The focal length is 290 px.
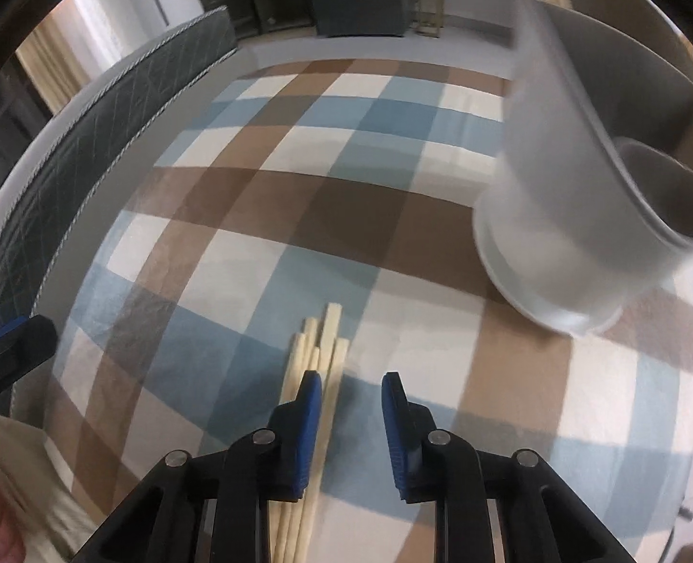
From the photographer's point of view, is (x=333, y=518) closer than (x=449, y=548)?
No

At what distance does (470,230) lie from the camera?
0.17m

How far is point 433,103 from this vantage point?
244 millimetres

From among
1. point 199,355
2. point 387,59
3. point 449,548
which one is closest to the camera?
point 449,548

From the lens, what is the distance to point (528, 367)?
0.13 metres

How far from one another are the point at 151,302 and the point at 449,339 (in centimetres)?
20.5

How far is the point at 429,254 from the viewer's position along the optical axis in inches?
6.70

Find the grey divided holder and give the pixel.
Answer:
[598, 197]

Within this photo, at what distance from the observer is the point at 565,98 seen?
5.3cm

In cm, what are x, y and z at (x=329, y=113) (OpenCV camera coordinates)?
(-1.7, -16.4, 25.3)

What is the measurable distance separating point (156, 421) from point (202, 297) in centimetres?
9.1

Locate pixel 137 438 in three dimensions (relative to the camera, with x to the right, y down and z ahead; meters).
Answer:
(-0.144, 0.103, 0.141)

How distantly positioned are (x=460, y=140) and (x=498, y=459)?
9.06 inches

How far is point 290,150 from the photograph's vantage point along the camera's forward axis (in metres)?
0.23

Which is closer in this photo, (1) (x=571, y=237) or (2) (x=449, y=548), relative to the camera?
(2) (x=449, y=548)

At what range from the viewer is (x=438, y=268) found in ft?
0.54

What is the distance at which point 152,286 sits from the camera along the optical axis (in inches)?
7.60

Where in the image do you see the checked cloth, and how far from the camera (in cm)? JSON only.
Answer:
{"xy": [258, 239], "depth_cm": 19.4}

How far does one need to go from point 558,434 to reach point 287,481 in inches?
5.60
